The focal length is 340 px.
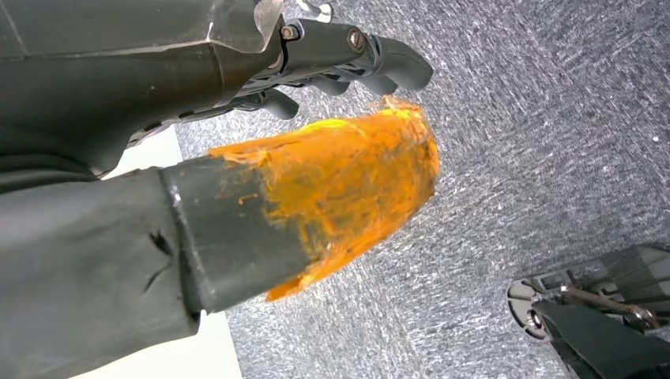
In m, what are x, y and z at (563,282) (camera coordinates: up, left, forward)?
(-0.135, -0.342, 0.509)

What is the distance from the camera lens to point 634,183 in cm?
45.6

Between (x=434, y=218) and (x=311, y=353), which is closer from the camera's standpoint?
(x=434, y=218)

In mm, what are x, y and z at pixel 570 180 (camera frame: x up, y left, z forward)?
(19, -351, 508)

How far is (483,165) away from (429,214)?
142 millimetres

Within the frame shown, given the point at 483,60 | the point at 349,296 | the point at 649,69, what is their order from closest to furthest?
the point at 649,69, the point at 483,60, the point at 349,296

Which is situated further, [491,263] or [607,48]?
[491,263]

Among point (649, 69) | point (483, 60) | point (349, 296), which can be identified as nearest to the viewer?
point (649, 69)

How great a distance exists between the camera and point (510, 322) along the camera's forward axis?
587 mm

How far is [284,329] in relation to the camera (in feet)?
3.453

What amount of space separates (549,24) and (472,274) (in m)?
0.430

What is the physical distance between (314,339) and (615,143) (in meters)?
0.824

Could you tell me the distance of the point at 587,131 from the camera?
19.20 inches

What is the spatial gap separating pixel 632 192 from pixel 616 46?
0.200 metres

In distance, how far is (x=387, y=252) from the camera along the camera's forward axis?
0.758 m

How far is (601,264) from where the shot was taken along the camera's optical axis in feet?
1.573

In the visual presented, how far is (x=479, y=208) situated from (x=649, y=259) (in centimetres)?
23.5

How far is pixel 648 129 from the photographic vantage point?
0.443 meters

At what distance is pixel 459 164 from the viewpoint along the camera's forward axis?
24.64 inches

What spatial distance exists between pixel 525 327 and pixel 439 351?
198 millimetres

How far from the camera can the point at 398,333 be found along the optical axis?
0.755 metres

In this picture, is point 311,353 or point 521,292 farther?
point 311,353

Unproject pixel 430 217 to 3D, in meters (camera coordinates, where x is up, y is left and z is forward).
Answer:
(-0.049, -0.187, 0.677)
